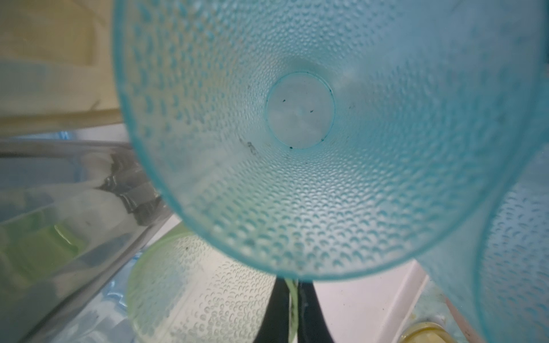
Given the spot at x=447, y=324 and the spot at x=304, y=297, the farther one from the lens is the spot at x=447, y=324.
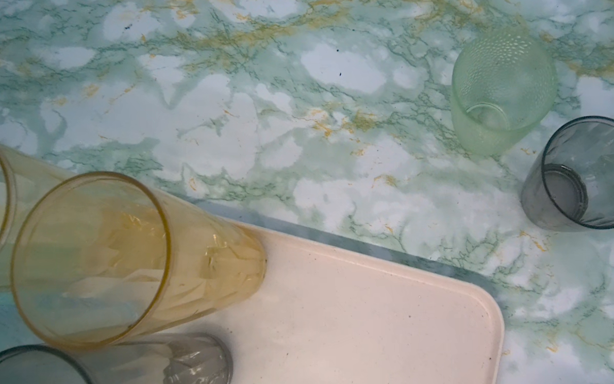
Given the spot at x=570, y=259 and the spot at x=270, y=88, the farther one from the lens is the spot at x=270, y=88.
